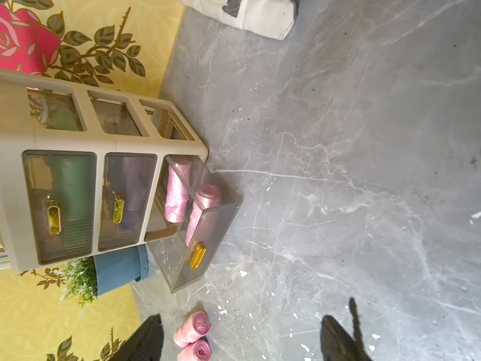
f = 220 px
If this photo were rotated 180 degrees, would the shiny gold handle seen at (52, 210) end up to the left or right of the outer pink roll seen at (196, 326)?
Right
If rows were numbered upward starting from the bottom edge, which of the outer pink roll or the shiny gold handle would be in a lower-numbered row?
The outer pink roll
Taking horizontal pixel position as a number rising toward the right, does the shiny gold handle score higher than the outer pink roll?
No
